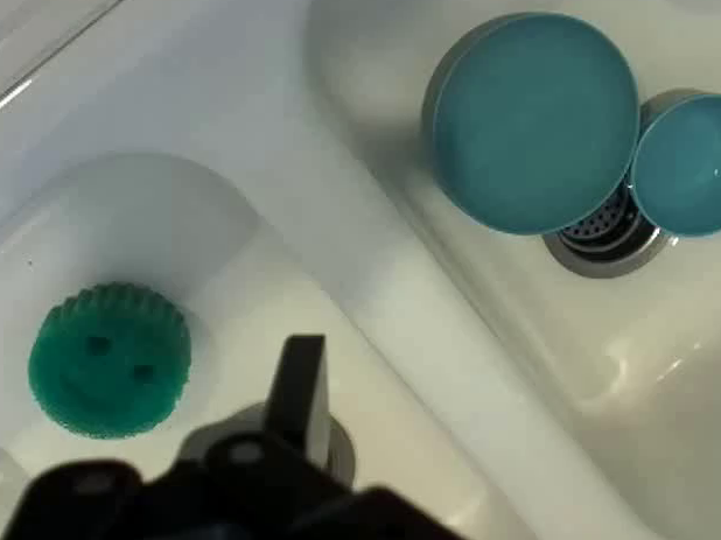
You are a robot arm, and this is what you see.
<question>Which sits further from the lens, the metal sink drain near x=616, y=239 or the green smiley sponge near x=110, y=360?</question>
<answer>Farther: the metal sink drain</answer>
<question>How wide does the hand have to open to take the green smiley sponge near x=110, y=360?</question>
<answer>9.8 cm</answer>
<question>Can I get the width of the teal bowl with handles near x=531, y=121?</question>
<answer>Something like 14.8 cm.</answer>
